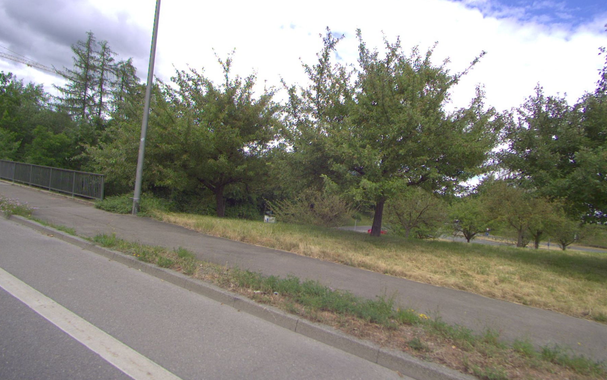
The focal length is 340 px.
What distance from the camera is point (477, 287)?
21.7ft

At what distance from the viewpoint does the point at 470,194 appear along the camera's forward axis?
40.2 ft

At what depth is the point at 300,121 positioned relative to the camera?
10.3m

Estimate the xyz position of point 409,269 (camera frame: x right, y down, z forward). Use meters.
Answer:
(2.36, 1.70, 7.33)

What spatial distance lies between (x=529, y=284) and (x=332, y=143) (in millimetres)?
5623

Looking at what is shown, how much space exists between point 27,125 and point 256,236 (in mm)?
33538

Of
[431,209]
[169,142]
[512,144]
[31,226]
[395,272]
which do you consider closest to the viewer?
[395,272]

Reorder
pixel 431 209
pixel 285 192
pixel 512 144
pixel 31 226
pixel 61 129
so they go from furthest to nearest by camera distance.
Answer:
pixel 61 129 > pixel 431 209 > pixel 285 192 > pixel 512 144 > pixel 31 226

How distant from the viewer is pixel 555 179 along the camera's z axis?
29.5 ft

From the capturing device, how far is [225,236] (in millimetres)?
9454

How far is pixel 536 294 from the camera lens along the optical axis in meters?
6.62

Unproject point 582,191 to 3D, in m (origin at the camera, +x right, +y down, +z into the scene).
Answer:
(6.73, 0.04, 7.89)

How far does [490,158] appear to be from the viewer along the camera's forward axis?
11346mm

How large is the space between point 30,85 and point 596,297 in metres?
51.3

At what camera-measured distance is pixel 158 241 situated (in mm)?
7536

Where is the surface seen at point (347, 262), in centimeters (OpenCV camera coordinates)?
(101, 159, 766)

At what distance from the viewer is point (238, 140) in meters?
12.9

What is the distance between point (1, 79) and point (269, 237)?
3474cm

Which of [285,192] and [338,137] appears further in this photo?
[285,192]

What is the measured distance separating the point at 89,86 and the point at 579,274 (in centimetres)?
4348

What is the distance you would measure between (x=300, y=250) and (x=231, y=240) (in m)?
1.99

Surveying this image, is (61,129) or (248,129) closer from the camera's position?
(248,129)
